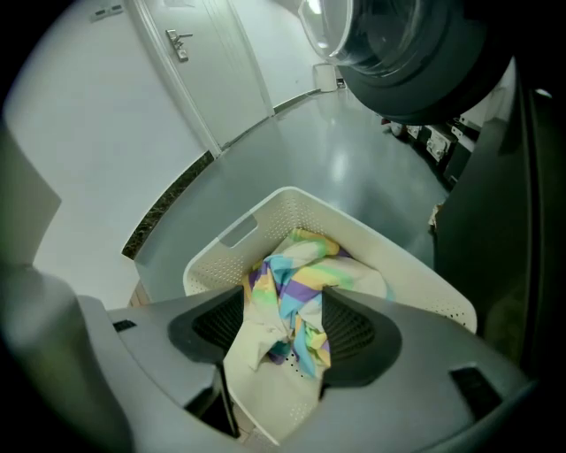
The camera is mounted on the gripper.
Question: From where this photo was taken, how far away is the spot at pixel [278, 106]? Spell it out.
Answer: one thousand four hundred sixty-six millimetres

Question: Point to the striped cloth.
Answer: [287, 296]

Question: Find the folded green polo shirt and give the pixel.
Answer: not found

